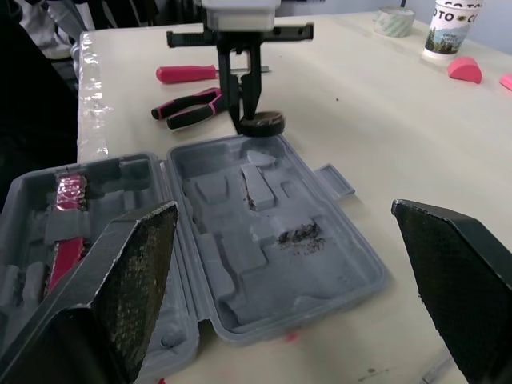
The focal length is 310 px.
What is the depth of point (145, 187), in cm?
28.3
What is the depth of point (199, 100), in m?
0.407
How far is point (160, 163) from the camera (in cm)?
29.6
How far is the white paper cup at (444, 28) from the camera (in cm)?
49.9
